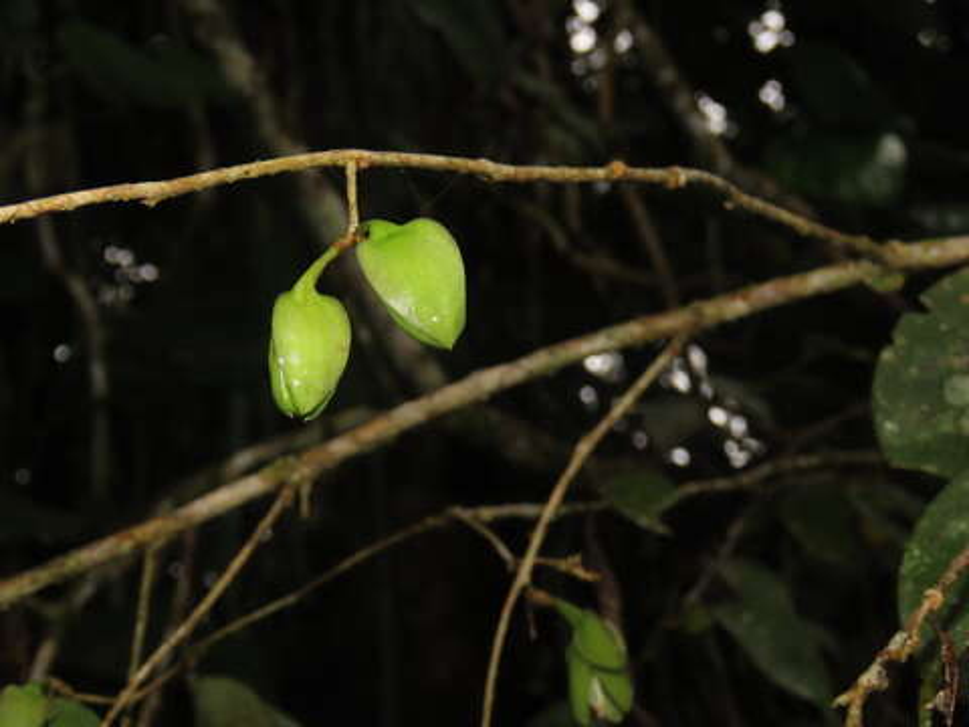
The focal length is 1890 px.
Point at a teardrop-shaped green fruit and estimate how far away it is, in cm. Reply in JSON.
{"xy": [307, 350], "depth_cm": 25.5}
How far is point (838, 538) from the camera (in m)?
0.40
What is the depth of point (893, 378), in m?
0.32
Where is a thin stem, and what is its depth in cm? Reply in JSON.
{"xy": [144, 606], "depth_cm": 31.6}
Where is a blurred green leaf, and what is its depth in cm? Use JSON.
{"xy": [774, 633], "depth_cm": 37.3}
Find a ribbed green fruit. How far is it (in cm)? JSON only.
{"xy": [416, 277], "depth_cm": 25.1}
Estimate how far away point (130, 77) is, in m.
0.47
